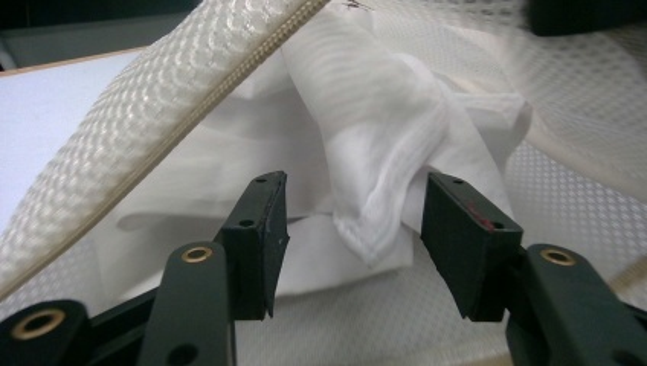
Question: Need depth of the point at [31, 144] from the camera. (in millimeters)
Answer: 226 millimeters

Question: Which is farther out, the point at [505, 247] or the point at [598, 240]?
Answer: the point at [598, 240]

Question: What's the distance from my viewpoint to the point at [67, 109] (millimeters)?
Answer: 264 millimeters

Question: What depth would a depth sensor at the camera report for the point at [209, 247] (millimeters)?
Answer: 70 millimeters

